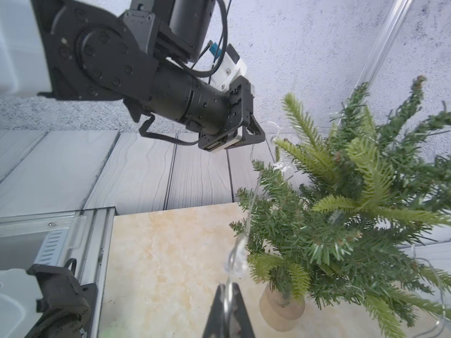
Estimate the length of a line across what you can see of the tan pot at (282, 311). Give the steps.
Real size: about 7.7 cm
Opposite edges: (259, 301), (298, 318)
Apparent size = sqrt((298 - 259)^2 + (318 - 301)^2) = 43 px
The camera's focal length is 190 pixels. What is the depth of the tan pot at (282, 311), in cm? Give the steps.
Distance = focal length * real size / apparent size = 190 * 7.7 / 43 = 34.0 cm
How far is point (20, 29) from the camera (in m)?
0.108
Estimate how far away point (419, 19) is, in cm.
47.5
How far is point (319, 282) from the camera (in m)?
0.210
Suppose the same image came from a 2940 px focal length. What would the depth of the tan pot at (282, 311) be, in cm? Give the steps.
Distance = focal length * real size / apparent size = 2940 * 7.7 / 43 = 526.5 cm
